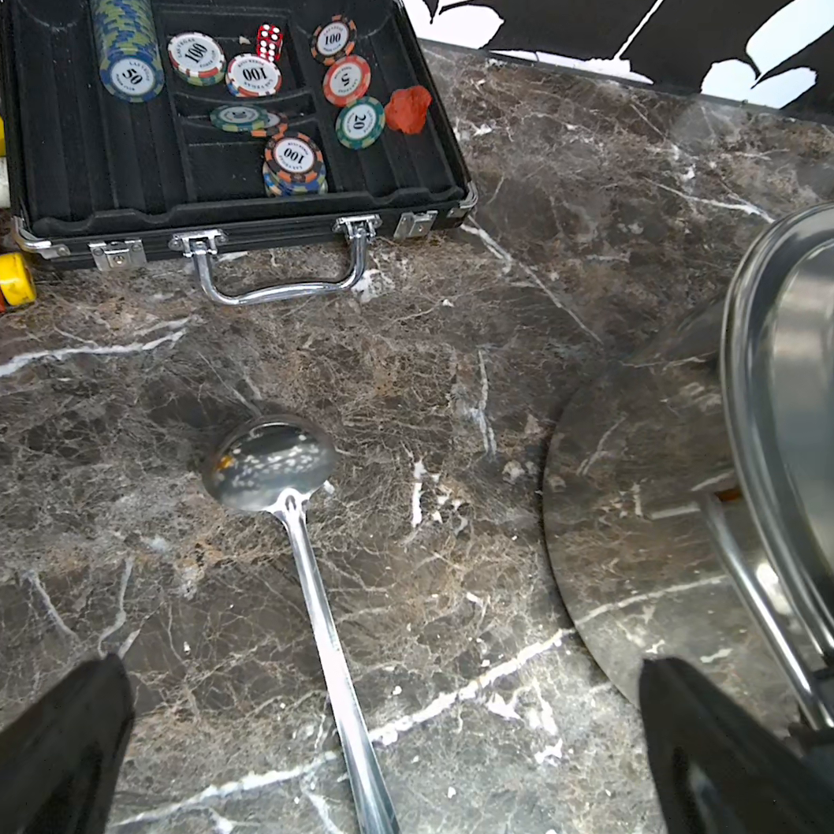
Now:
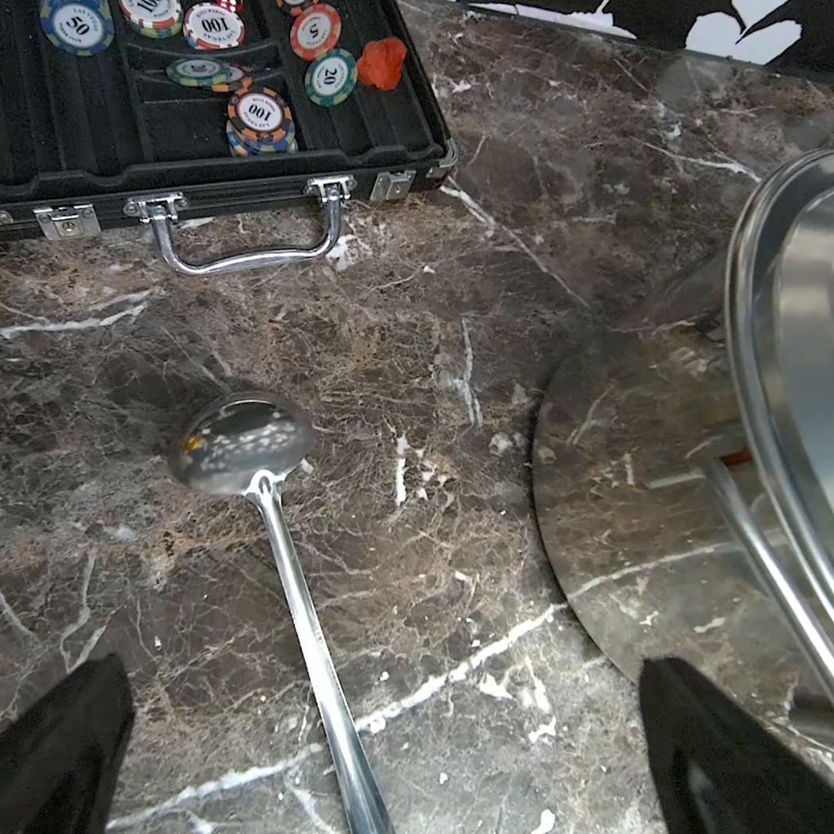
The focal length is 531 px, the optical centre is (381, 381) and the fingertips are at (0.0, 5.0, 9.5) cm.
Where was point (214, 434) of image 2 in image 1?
[244, 454]
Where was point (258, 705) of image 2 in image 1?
[277, 711]
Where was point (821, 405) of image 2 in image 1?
[808, 444]
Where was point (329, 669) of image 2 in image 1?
[346, 680]
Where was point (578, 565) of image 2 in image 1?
[585, 592]
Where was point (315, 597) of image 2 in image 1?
[334, 611]
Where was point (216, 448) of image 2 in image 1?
[246, 467]
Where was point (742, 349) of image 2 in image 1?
[735, 390]
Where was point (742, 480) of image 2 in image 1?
[736, 514]
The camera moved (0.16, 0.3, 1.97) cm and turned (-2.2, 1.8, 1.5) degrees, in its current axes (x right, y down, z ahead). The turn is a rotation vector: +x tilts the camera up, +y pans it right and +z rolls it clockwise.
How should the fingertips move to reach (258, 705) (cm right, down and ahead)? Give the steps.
In image 1: (277, 711)
Lens distortion: small
With the camera's turn undone = (277, 711) rotated by (2.2, -1.8, -1.5) degrees = (270, 688)
Shift in y = 688 - 705 = -17 px
Pixels from centre = 688 - 381 = 307 px
Depth = (focal length * move down - pixels from centre * move ahead) / shift = (531 * 0.3 - 307 * 1.97) / (-17) = (159.3 - 604.79) / (-17) = -445.49 / (-17) = 26.2 cm
Right of the camera ≈ -6.1 cm
Down from the camera ≈ 15.0 cm
From the fingertips = (right, down, depth) - fingertips = (-6.1, 15.0, 26.2) - (0.0, 5.0, 9.5) = (-6.1, 10.0, 16.7) cm
Between the fingers? no
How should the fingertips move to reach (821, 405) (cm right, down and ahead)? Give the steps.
In image 1: (808, 444)
Lens distortion: small
With the camera's turn undone = (808, 444) rotated by (2.2, -1.8, -1.5) degrees = (781, 411)
Shift in x = 781 - 821 = -40 px
Pixels from centre = 781 - 381 = 400 px
Depth = (focal length * move right - pixels from centre * move ahead) / shift = (531 * 0.16 - 400 * 1.97) / (-40) = (84.96 - 788) / (-40) = -703.04 / (-40) = 17.6 cm
Right of the camera = (x - centre x) * depth / focal length = (821 - 381) * 17.6 / 531 = 14.6 cm
Down from the camera = (y - centre y) * depth / focal length = (405 - 381) * 17.6 / 531 = 0.8 cm
From the fingertips = (right, down, depth) - fingertips = (14.6, 0.8, 17.6) - (0.0, 5.0, 9.5) = (14.6, -4.2, 8.1) cm
Between the fingers? no
